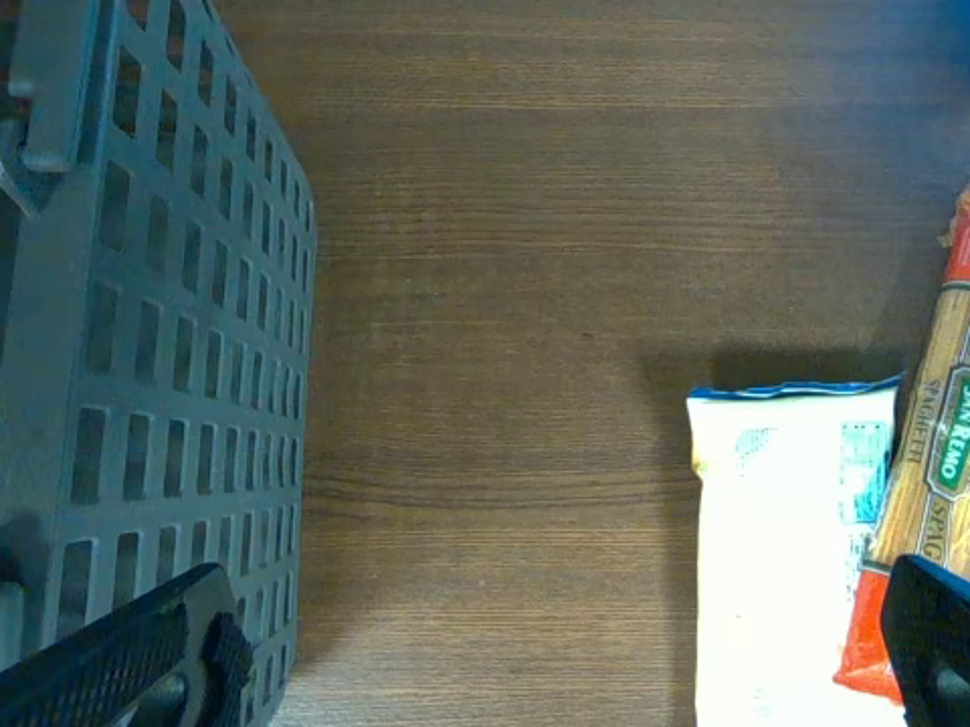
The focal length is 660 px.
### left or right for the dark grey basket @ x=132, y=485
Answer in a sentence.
Relative to my fingers, the dark grey basket @ x=132, y=485 is on my left.

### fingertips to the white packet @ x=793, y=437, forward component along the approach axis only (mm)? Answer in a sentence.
The gripper's remaining advance to be level with the white packet @ x=793, y=437 is 255 mm.

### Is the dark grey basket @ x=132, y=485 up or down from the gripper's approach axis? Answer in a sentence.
To aim directly at the dark grey basket @ x=132, y=485, the end effector must shift, in its own frame, down.

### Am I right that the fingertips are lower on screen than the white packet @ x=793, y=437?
Yes.

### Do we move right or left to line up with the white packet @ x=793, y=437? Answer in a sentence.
With the gripper as reference, the white packet @ x=793, y=437 sits to the right.

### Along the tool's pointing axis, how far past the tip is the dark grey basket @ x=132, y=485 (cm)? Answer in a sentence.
In the pointing direction, the distance still to close between the jaws and the dark grey basket @ x=132, y=485 is 10.0 cm.

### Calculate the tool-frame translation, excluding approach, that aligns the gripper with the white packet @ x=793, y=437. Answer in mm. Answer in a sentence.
To center the white packet @ x=793, y=437 on the tool axis, the gripper moves 132 mm right and 134 mm down.

